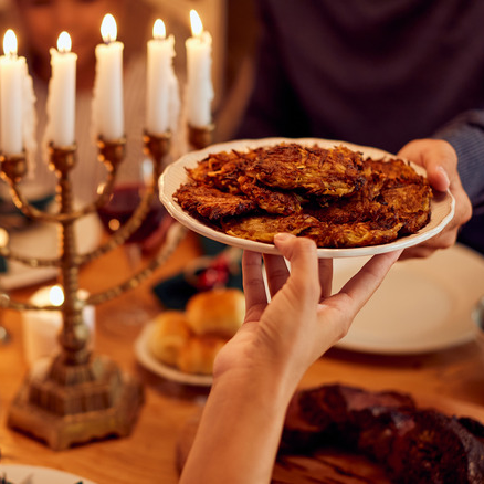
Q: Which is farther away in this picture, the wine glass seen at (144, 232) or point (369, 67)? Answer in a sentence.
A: Point (369, 67) is further away.
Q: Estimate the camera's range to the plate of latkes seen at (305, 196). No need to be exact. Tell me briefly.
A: Depth: 748 mm.
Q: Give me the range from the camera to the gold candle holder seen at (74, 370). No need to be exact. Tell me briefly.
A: Around 928 mm.
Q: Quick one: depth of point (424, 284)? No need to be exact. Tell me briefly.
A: Roughly 1134 mm.
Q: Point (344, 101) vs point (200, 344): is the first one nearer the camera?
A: No
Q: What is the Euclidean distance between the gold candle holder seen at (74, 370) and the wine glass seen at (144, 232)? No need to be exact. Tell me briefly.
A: About 169 mm apart.
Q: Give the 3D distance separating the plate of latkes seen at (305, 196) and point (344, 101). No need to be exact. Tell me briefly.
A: 707 mm
